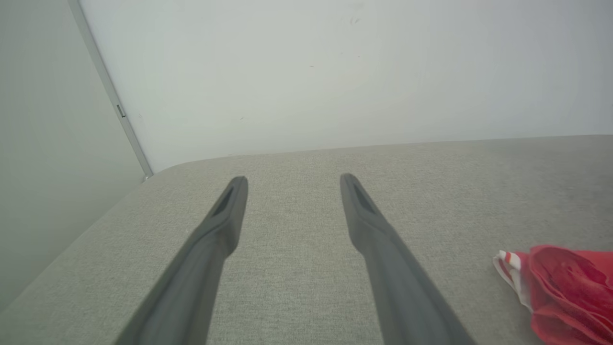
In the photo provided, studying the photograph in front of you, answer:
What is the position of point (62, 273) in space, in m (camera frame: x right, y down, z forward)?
(-0.308, 0.137, 0.276)

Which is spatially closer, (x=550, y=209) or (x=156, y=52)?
(x=550, y=209)

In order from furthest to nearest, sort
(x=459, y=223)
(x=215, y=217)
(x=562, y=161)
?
(x=562, y=161)
(x=459, y=223)
(x=215, y=217)

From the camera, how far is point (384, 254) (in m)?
0.067

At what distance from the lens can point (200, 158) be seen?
29.20 inches

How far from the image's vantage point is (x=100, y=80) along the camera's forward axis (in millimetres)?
601

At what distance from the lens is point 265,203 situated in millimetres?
339

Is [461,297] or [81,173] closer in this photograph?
[461,297]

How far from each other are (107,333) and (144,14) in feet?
2.192

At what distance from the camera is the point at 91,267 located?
27.4cm

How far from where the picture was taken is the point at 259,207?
1.090 ft

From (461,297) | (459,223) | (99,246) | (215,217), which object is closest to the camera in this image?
(215,217)

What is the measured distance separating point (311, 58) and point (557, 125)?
0.713m

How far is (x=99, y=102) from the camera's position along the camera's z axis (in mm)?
597

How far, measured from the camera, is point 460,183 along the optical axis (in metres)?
0.336

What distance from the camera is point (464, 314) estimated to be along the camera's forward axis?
188mm

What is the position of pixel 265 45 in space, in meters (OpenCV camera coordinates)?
(-0.103, -0.296, 0.580)

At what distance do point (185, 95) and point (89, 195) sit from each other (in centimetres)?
34.9

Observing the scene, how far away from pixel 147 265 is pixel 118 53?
620 millimetres

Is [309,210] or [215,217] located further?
[309,210]

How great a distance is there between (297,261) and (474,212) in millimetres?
221

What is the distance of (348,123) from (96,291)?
1.960 feet

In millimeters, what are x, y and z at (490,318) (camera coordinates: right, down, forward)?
(150, 126, 184)
